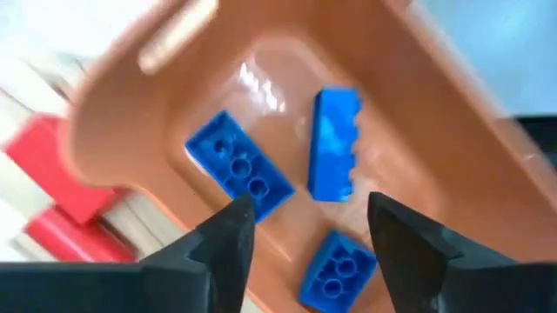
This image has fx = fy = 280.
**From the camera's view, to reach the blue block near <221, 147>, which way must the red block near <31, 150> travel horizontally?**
right

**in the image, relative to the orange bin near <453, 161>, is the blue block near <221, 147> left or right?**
left

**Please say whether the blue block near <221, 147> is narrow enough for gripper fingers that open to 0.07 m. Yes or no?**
yes

